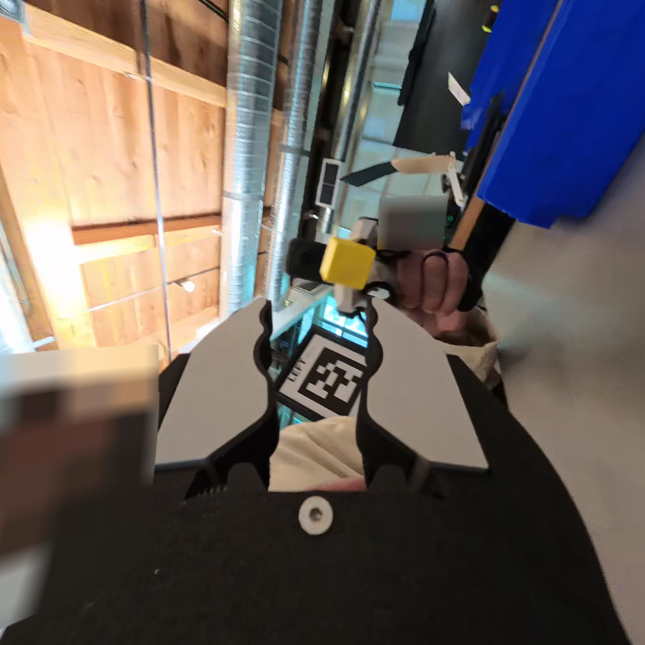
The estimated depth of the spot at (629,314) from the camera is eighteen centimetres.
The z-distance from the camera to the spot at (200,262) is three hundred fifty-eight centimetres.
The actual distance between the spot at (541,574) and the spot at (81,196) is close to three hundred two centimetres.
The distance from the camera to the spot at (286,118) comes out to three hundred eight centimetres.
The depth at the spot at (89,216) is two hundred twenty-six centimetres.
The real-world distance between the spot at (89,216) and the spot at (200,262) is approximately one hundred thirty-six centimetres.
